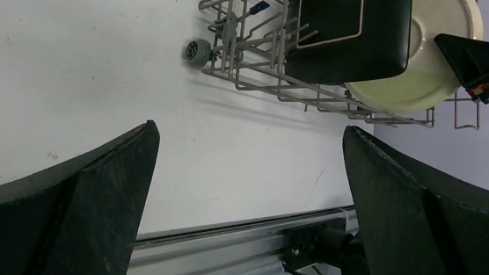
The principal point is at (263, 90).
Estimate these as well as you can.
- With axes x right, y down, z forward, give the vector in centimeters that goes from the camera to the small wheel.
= [-7.6, -4.9, 40.6]
